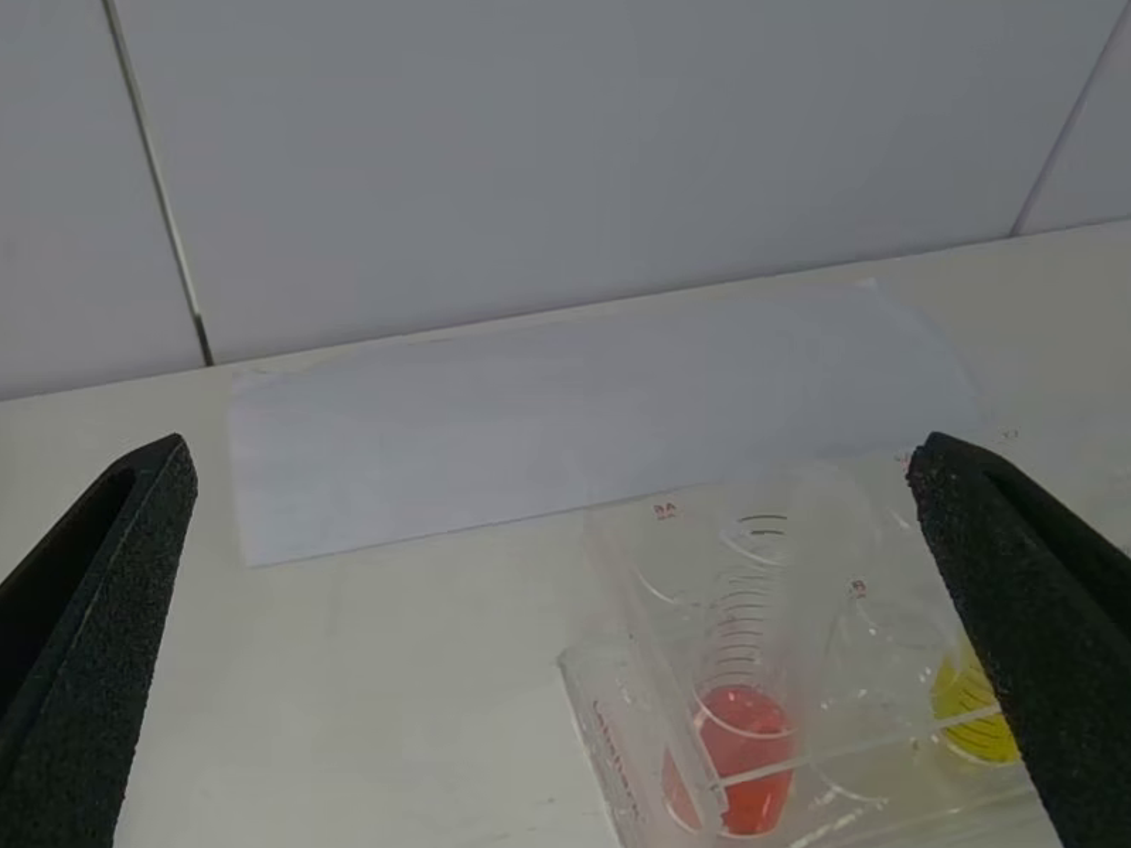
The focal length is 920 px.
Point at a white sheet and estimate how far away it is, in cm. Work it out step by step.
Location: (439, 436)
Edges: (234, 472), (943, 342)
Span in pixels = √((943 − 234)² + (472 − 342)²) = 721 px
Physical span ≈ 30.9 cm
Distance from the camera = focal length × physical span ÷ span in pixels = 920 × 30.9 ÷ 721 = 39.4 cm
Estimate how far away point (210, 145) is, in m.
0.328
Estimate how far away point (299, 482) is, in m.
0.345
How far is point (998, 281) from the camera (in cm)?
43.6
